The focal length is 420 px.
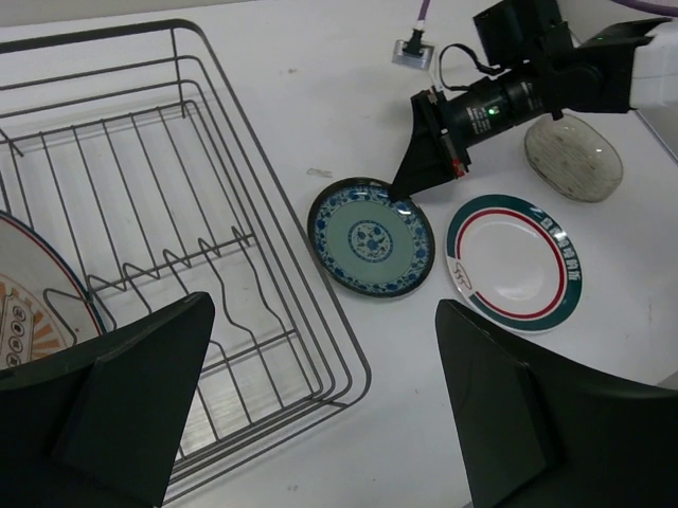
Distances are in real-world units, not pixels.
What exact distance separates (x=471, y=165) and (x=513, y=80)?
157mm

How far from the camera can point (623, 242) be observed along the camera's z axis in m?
0.557

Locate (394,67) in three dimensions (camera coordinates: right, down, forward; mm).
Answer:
(82, -281, 608)

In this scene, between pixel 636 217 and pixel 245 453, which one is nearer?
pixel 245 453

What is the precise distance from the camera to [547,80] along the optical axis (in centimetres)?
38.6

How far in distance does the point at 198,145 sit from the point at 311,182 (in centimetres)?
14.1

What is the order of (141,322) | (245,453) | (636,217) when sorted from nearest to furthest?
(141,322)
(245,453)
(636,217)

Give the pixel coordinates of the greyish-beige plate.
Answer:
(572, 157)

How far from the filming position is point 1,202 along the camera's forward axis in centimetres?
41.5

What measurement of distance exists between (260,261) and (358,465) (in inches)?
8.81

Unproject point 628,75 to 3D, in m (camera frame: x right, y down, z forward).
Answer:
(0.238, -0.150, 0.338)

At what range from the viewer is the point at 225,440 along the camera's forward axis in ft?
1.217

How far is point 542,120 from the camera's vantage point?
610 millimetres

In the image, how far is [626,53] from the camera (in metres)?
0.332

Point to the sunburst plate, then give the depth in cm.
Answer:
(27, 307), 31.3 cm

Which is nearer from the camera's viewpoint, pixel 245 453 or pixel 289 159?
pixel 245 453

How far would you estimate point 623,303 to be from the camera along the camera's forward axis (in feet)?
1.697

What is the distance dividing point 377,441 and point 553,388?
0.363 metres

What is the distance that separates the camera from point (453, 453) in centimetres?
40.6
